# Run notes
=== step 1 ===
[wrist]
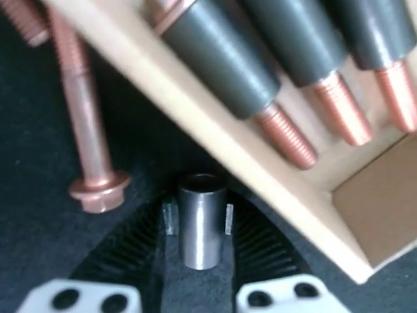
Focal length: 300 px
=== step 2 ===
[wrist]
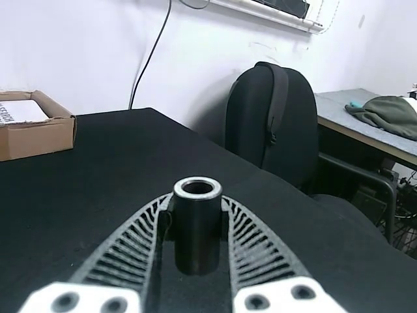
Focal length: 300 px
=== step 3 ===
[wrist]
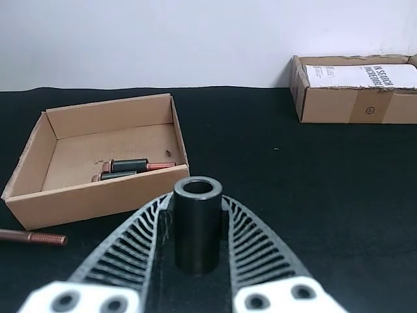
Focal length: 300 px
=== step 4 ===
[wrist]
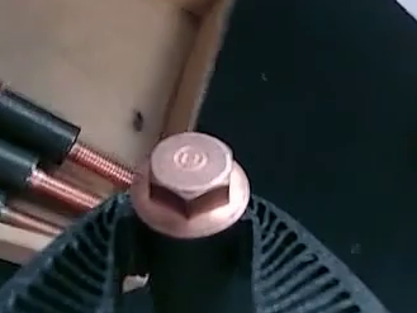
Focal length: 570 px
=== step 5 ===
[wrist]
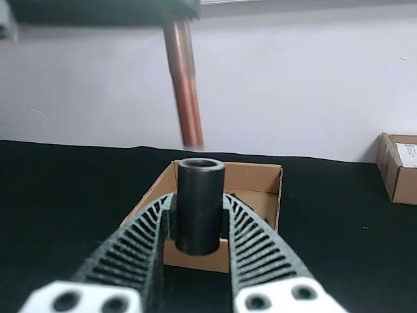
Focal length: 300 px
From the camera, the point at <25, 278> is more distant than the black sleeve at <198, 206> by 8in.
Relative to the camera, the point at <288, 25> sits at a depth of 17in.
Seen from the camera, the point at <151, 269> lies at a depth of 3in.
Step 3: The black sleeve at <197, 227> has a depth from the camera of 5in.
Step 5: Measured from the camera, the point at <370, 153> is 18in away.
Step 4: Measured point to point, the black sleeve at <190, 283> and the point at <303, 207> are 7in apart.
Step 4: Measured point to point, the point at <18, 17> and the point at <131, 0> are 2in apart.
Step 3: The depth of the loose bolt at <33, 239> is 10in.
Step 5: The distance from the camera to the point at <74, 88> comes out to 22in.
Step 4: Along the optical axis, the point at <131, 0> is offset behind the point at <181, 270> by 7in.
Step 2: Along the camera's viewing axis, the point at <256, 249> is 4in out.
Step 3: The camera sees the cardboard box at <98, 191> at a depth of 10in.
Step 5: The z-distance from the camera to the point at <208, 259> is 12in.
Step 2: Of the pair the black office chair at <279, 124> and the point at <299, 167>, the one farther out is the point at <299, 167>.
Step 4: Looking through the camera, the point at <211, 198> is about 4in away.
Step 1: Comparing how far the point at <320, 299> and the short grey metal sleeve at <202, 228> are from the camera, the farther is the short grey metal sleeve at <202, 228>.
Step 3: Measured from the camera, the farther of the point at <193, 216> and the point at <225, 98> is the point at <225, 98>.
